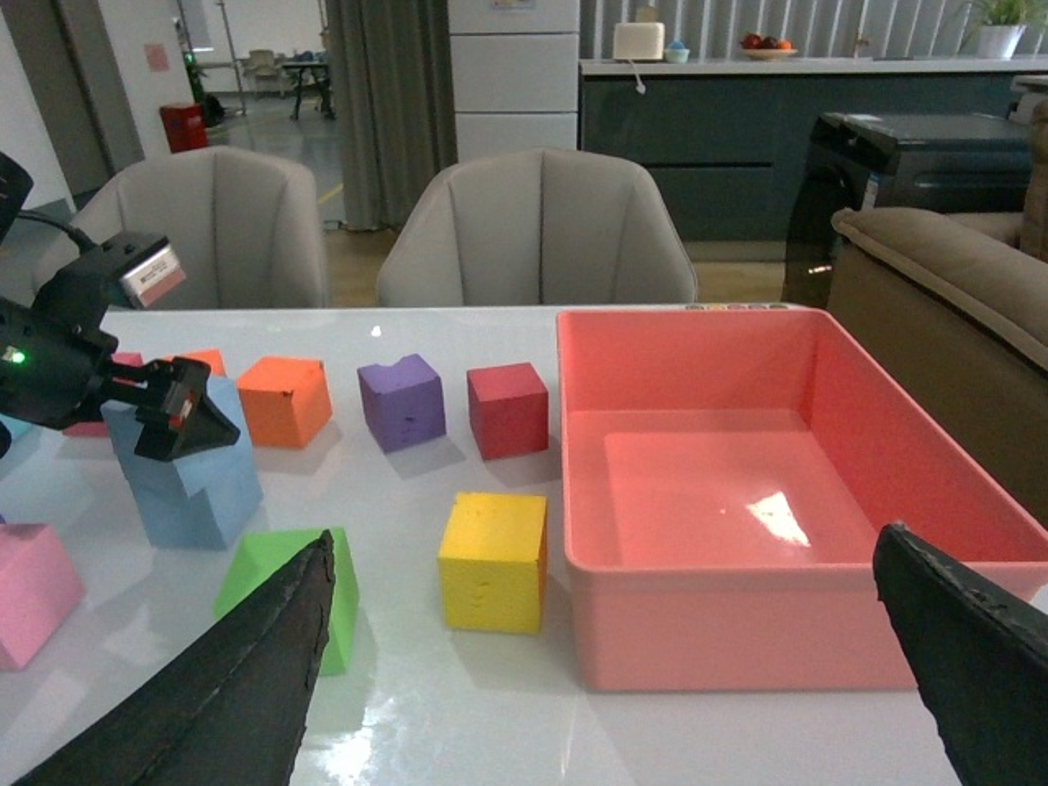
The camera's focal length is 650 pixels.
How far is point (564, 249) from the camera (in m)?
1.055
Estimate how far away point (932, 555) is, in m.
0.087
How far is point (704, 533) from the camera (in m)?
0.486
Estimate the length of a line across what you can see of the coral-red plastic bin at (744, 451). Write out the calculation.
Actual size ≈ 28.7 cm
Edges: (565, 501), (1009, 497)
Size in pixels = √((1009 − 565)² + (501 − 497)²) = 444 px
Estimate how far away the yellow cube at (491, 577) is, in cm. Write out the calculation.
Actual size ≈ 8.3 cm
Edges: (489, 629), (495, 495)
Size in pixels = √((495 − 489)² + (629 − 495)²) = 134 px
Distance = focal length × actual size ÷ size in pixels = 650 × 8.3 ÷ 134 = 40.3 cm
